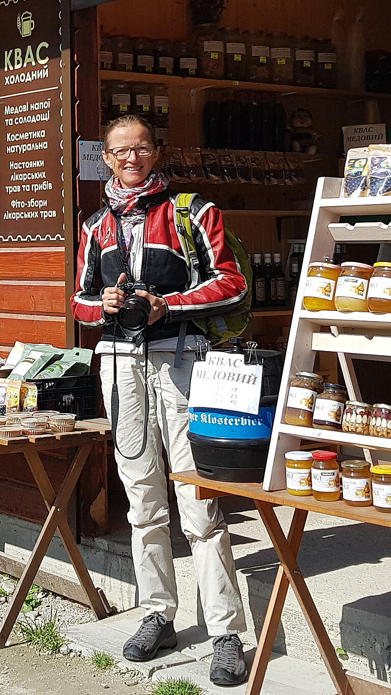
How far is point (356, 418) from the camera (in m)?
2.52
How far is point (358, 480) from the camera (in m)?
2.49
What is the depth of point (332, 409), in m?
2.58
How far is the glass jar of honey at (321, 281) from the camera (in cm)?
260.0
